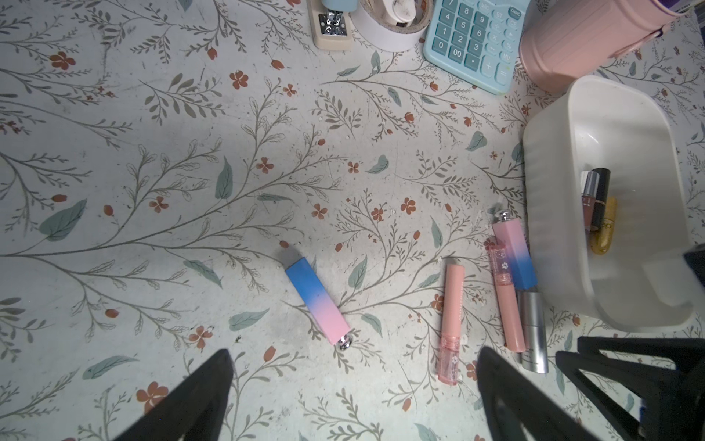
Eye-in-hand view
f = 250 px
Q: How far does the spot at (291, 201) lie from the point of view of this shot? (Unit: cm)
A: 22.4 cm.
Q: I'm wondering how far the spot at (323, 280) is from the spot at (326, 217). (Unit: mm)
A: 54 mm.
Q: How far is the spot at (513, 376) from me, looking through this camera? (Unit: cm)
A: 7.7 cm.
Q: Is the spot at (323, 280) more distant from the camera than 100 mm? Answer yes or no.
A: Yes.
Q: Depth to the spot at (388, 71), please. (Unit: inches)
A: 10.7 in.
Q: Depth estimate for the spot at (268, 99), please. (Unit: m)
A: 0.232 m.
